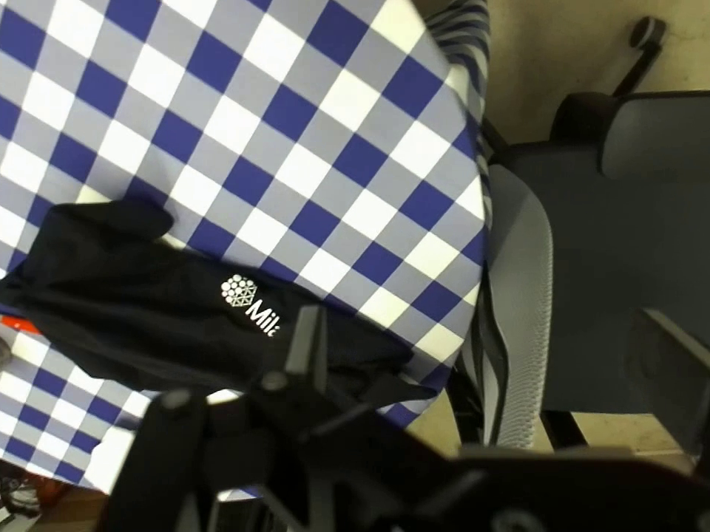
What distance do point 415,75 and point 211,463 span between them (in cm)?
43.8

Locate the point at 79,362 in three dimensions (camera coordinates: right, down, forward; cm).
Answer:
(-31.2, 11.0, 62.6)

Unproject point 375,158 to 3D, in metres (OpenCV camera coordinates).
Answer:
(0.020, -0.104, 0.524)

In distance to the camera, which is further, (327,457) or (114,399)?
(114,399)

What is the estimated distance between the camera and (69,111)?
0.536m

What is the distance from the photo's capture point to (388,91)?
0.491 metres

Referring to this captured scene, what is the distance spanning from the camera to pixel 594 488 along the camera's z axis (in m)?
0.089

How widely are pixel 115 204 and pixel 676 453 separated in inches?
72.30

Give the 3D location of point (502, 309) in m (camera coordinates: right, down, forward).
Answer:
(0.148, 0.044, 0.540)

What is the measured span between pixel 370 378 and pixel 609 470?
0.555m

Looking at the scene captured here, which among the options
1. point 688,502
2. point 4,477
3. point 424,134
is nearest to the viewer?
point 688,502

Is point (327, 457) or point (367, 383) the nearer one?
point (327, 457)

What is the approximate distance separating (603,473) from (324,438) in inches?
1.92

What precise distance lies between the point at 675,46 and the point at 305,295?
952mm

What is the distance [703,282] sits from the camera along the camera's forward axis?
2.674 ft

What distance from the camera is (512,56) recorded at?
112.1 centimetres

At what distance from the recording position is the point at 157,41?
1.616ft

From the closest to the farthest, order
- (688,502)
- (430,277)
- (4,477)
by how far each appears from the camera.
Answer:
(688,502)
(430,277)
(4,477)

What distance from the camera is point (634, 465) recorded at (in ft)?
0.312

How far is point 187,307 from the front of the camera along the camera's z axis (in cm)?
59.5

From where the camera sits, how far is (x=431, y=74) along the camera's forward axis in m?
0.479

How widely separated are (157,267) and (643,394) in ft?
1.722

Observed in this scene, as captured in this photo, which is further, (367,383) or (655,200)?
(655,200)
